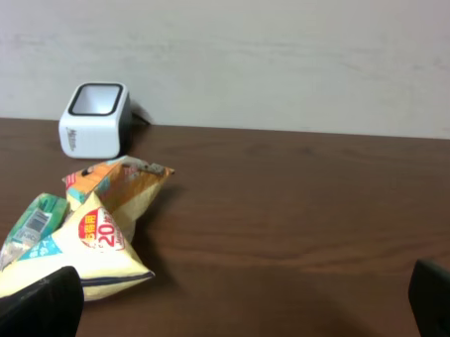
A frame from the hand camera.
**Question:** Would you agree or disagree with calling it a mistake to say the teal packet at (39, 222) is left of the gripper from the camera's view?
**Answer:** disagree

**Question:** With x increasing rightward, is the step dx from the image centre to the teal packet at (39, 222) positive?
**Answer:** no

